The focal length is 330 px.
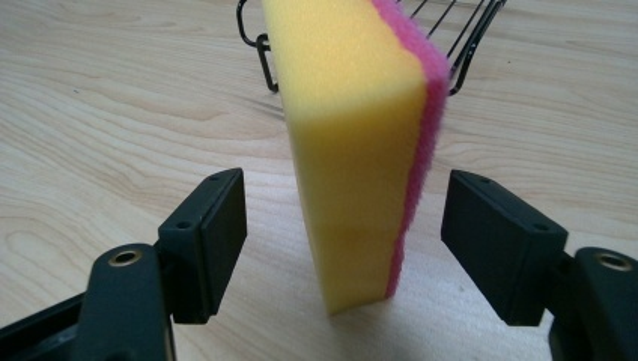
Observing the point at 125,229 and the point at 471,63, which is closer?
the point at 125,229

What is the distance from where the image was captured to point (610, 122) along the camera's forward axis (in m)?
0.188

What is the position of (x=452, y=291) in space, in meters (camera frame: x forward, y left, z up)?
(0.139, -0.057, -0.047)

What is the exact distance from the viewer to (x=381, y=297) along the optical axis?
0.445ft

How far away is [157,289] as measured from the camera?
56 millimetres

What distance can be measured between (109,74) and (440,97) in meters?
0.307

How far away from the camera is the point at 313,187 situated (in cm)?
6.9

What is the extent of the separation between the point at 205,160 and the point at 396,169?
0.158m

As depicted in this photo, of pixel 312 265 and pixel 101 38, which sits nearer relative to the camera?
pixel 312 265

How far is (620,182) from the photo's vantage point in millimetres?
163

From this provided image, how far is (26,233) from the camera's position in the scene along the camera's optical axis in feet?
0.591

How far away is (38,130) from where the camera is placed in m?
0.239

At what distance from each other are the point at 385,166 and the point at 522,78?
207 millimetres

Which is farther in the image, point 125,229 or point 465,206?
point 125,229

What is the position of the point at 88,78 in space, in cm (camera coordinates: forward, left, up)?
(27.6, 19.6, 8.6)

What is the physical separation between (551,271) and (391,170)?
0.131 ft

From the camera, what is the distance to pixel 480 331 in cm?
12.9

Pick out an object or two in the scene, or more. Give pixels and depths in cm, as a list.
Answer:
- sponge [354, 142]: 6.0 cm
